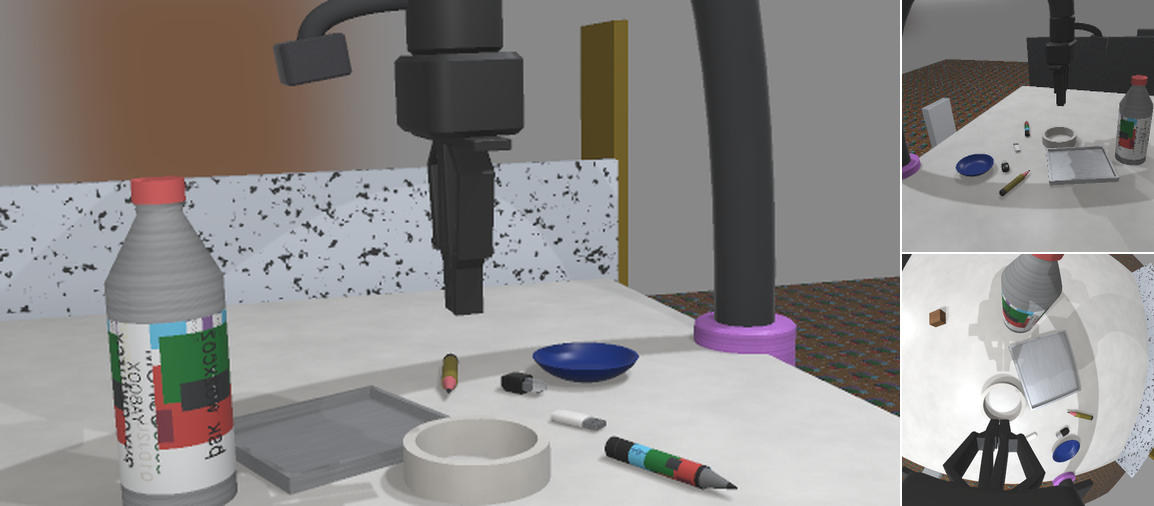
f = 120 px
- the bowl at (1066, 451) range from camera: 302 millimeters
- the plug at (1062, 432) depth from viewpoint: 275 millimeters
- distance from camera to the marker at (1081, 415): 277 millimeters
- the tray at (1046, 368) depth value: 249 millimeters
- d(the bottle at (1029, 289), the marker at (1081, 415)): 287 millimeters
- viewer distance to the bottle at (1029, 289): 85 millimeters
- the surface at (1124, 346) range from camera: 291 millimeters
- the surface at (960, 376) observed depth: 222 millimeters
